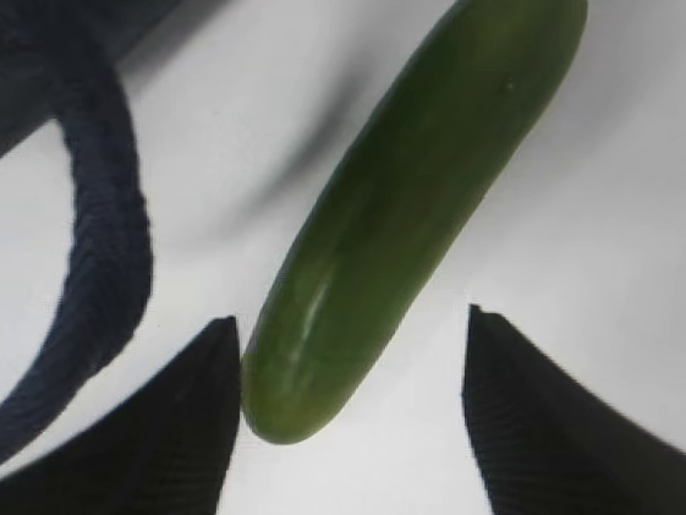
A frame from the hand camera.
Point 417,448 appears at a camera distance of nine inches.
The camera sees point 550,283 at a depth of eight inches.
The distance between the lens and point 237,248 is nine inches.
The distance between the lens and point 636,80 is eight inches.
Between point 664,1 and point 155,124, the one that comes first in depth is point 664,1.
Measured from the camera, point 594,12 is eight inches away.
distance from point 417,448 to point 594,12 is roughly six inches
